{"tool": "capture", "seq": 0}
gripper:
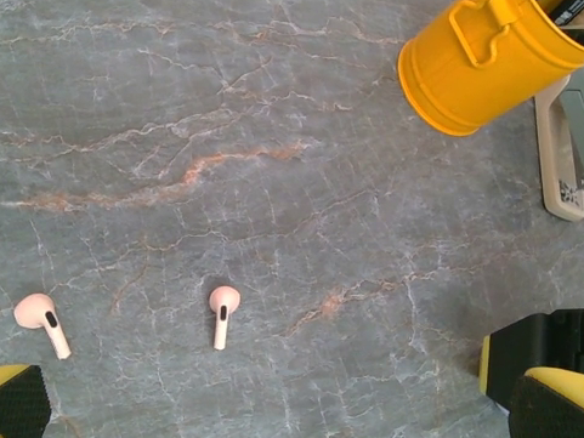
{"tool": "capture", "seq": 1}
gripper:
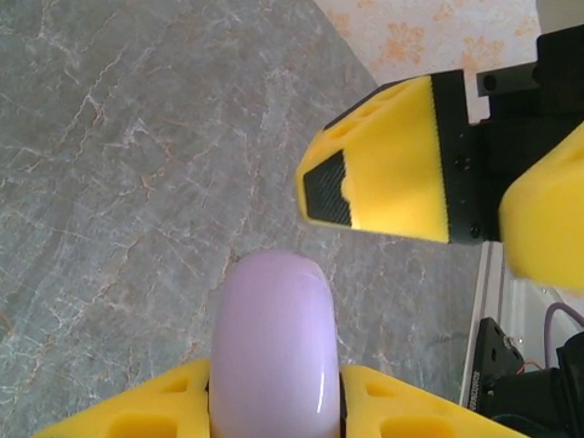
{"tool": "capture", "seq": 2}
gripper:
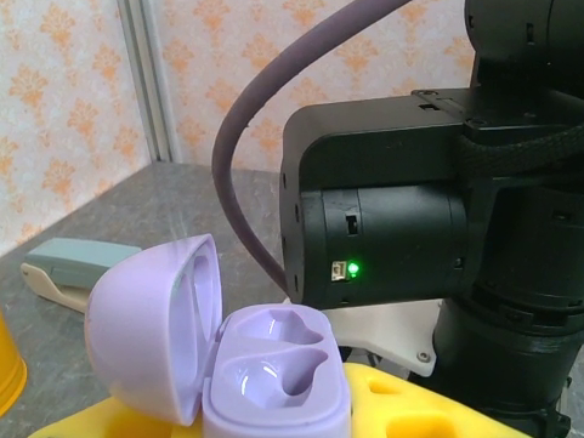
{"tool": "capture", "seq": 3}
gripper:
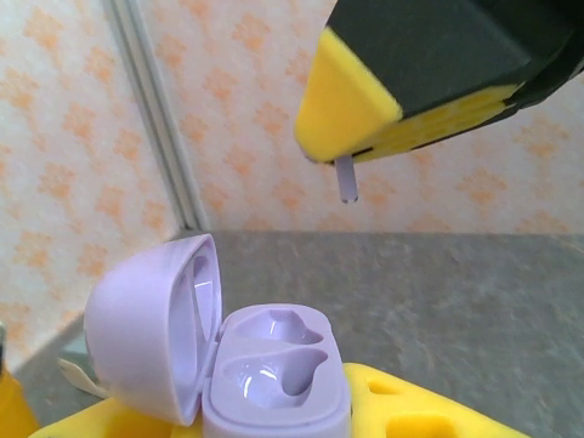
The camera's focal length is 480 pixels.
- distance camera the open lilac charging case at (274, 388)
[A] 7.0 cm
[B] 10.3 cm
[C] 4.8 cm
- A
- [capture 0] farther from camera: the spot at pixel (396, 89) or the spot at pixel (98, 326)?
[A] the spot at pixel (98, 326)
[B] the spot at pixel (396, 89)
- B
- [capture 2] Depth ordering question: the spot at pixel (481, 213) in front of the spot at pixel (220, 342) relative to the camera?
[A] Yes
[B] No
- B
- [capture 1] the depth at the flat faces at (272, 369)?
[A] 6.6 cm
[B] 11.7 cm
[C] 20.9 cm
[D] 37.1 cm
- A
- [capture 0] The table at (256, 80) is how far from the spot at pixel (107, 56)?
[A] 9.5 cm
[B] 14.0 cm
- A
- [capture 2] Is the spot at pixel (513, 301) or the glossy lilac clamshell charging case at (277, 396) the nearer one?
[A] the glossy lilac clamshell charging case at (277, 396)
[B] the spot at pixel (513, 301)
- A
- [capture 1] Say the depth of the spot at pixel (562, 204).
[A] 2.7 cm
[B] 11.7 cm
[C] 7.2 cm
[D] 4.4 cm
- C
